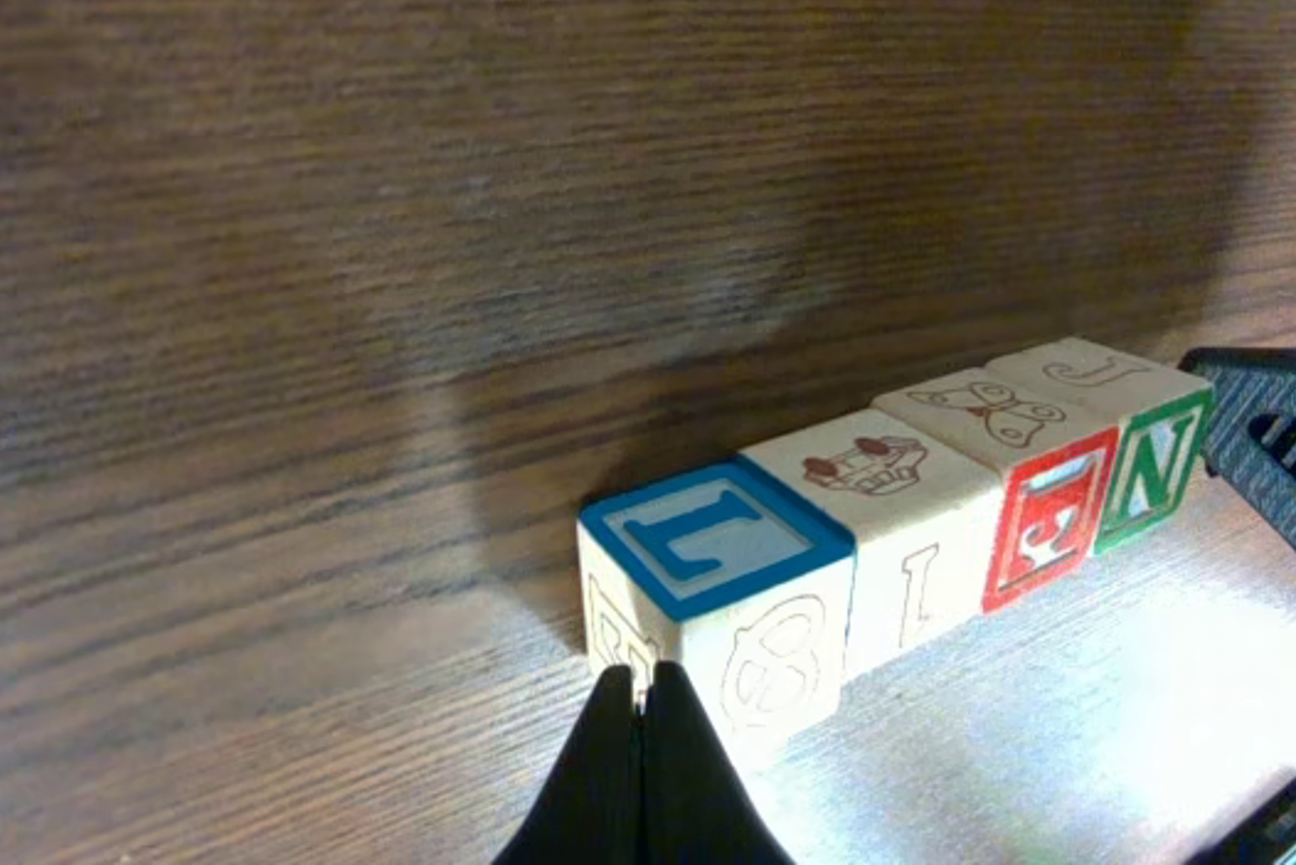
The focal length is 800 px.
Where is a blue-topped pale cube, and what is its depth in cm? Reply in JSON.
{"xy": [715, 558], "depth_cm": 11.1}
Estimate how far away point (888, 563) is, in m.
0.117
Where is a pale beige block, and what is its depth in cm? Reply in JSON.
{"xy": [903, 491], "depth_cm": 12.1}
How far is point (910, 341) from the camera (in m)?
0.148
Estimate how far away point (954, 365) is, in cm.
15.7
